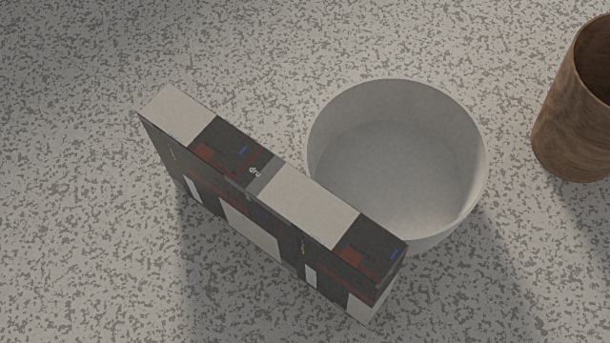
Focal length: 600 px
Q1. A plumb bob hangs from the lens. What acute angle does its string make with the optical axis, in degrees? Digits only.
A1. 26

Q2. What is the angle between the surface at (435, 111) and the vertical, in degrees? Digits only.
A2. 6

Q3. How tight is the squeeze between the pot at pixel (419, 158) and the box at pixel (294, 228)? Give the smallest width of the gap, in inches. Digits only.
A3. 0.3

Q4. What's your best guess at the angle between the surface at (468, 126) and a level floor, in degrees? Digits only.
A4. 87

